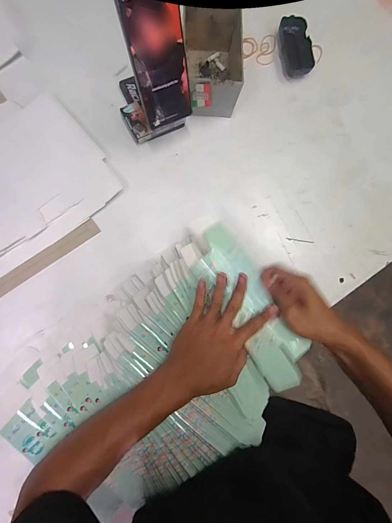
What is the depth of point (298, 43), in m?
0.48
